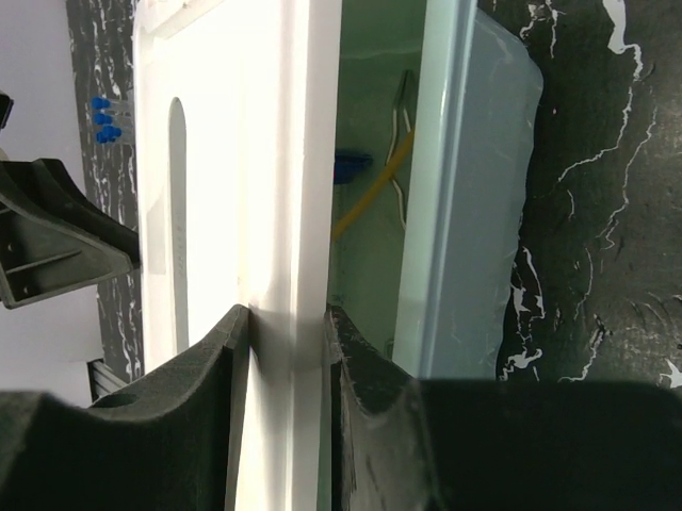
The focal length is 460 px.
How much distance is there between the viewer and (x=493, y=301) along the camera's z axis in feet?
0.899

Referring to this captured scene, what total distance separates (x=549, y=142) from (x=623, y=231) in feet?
0.208

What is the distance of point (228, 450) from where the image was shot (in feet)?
0.315

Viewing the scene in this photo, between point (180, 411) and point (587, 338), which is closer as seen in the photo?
point (180, 411)

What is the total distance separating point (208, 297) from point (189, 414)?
13.6cm

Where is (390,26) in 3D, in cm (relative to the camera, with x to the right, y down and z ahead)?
(3.4, -16.2, 32.8)

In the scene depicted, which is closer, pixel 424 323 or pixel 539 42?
pixel 424 323

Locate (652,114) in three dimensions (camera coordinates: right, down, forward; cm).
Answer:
(15.4, -7.0, 23.8)

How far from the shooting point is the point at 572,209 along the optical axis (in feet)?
0.879

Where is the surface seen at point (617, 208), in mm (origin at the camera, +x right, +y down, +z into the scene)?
(146, -25, 253)

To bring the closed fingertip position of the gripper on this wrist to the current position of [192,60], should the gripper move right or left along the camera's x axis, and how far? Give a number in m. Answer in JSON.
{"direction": "left", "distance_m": 0.045}

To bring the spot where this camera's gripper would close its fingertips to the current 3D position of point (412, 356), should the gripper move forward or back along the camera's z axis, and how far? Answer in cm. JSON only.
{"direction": "forward", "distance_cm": 6.2}

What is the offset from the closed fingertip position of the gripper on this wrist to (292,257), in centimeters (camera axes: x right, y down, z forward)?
(0.4, -1.9, -1.8)

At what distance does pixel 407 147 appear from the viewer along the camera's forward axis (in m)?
0.328

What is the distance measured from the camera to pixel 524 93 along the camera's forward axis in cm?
24.6

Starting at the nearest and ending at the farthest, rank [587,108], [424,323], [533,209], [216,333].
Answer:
[216,333] < [424,323] < [587,108] < [533,209]

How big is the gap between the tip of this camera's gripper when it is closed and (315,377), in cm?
2.2

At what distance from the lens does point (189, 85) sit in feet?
0.641

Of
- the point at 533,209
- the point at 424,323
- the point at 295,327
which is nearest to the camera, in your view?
the point at 295,327

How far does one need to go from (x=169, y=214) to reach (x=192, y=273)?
0.038 m

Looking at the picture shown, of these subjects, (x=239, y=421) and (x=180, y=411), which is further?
(x=239, y=421)

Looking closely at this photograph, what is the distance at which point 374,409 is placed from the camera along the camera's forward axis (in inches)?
1.58

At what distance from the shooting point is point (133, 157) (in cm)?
63.8

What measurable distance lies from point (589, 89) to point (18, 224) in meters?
0.355

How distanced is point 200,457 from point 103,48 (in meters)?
0.762

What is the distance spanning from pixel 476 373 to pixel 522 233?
0.088 meters

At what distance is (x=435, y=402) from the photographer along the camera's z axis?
3.4 cm
